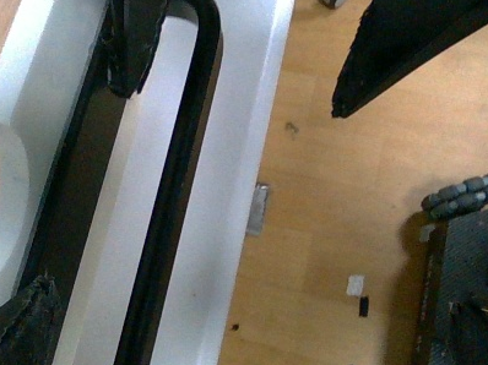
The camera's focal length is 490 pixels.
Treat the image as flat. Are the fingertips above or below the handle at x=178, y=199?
below
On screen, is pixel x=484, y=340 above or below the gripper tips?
below
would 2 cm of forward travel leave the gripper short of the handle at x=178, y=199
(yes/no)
yes
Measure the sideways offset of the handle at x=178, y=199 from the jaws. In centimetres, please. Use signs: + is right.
-1.5
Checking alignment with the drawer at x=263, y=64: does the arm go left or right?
right
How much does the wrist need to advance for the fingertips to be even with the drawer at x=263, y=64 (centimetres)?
23.9
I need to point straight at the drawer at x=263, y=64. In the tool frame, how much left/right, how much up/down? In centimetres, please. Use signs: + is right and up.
[3.2, -2.5]
